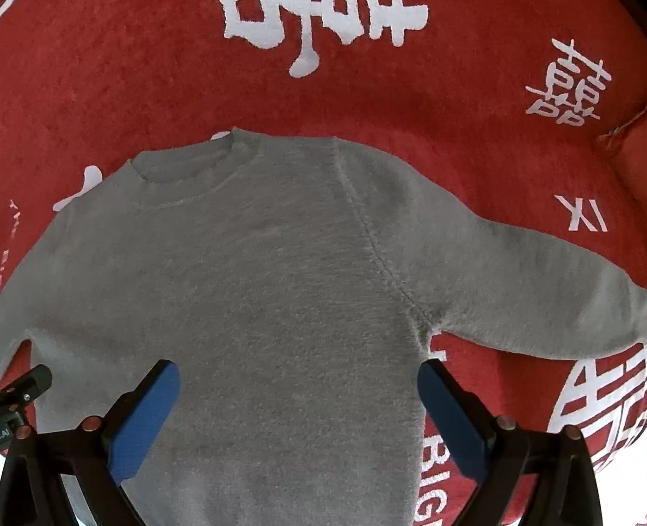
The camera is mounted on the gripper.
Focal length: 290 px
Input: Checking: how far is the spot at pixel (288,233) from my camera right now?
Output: 0.225 metres.
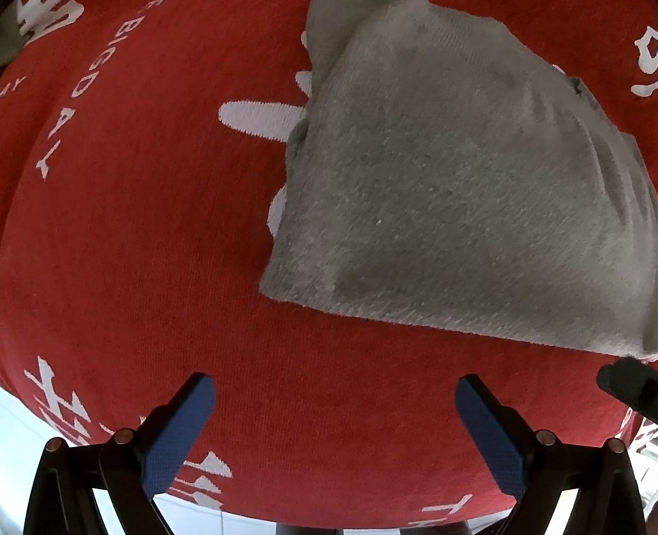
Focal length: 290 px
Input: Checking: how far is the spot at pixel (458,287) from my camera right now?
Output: 0.127 metres.
